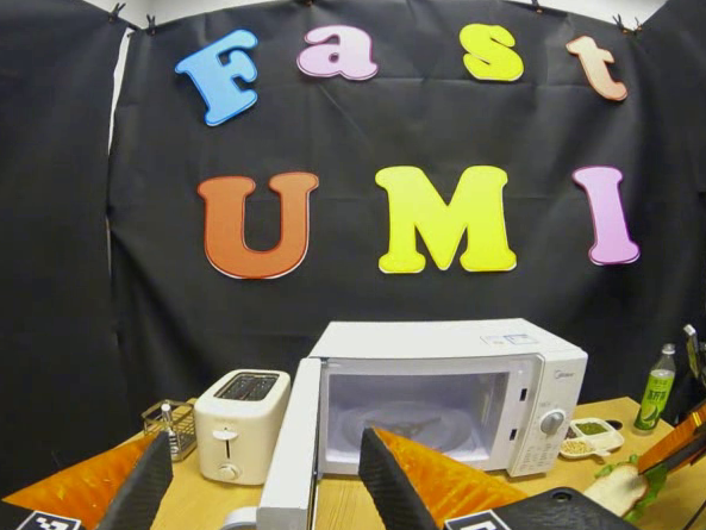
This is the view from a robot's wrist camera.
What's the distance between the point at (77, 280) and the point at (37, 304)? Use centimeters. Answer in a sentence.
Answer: Going straight from the point at (77, 280) to the point at (37, 304) covers 12.7 centimeters.
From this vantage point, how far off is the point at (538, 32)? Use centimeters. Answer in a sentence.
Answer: Seen from the camera, the point at (538, 32) lies at a depth of 87.7 centimeters.
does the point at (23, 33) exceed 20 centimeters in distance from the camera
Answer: yes
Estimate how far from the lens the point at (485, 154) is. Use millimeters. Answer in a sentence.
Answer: The z-distance from the camera to the point at (485, 154) is 886 millimeters.
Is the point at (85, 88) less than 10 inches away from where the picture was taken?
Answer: no
